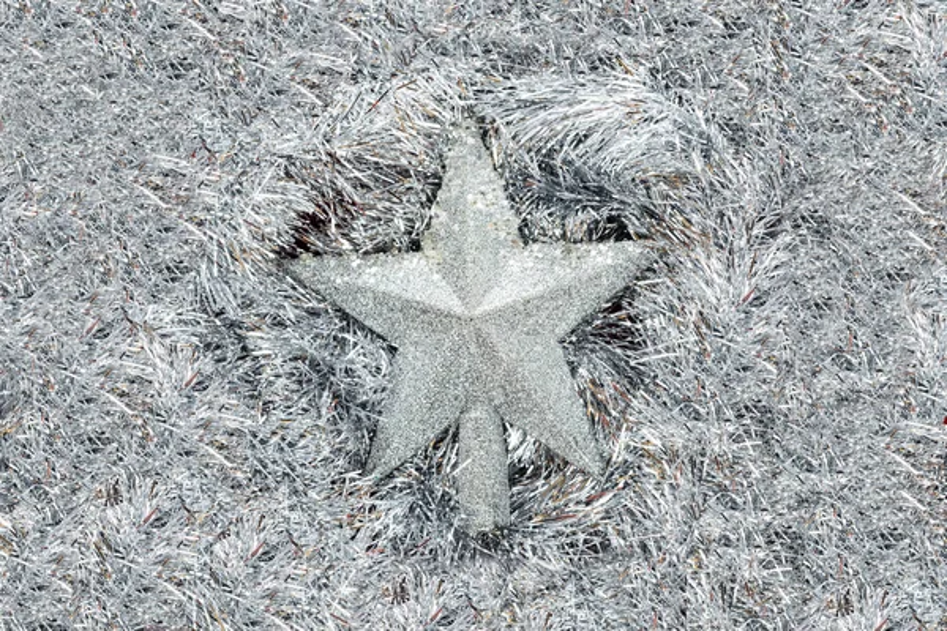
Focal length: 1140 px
The physical width of the glitter star ornament comes out to 0.195m.
From the viewpoint of this photo, the glitter star ornament is 0.544m away.
